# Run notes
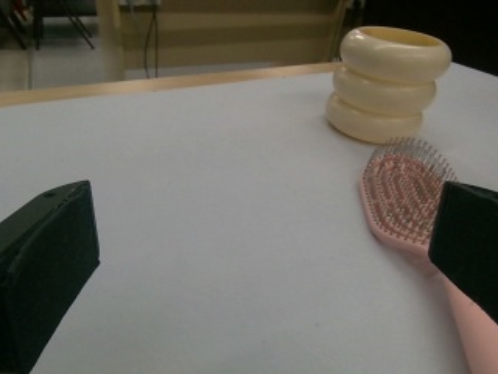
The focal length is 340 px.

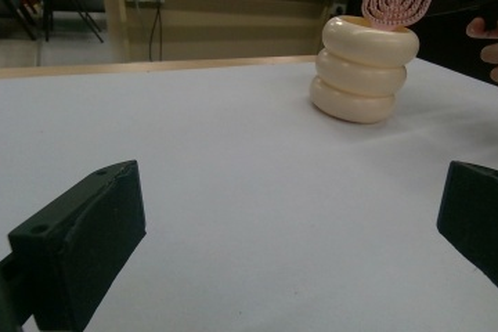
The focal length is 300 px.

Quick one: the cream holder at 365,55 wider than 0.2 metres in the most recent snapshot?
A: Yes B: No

B

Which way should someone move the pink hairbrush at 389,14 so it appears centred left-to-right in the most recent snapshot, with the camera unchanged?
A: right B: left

B

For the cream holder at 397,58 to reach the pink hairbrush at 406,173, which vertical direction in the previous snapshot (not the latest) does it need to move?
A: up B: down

B

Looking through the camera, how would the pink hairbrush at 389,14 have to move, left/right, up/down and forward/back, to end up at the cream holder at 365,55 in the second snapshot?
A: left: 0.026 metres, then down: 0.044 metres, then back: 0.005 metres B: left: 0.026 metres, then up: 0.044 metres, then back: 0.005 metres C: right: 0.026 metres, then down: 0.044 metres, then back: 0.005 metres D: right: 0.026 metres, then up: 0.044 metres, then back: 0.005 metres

A

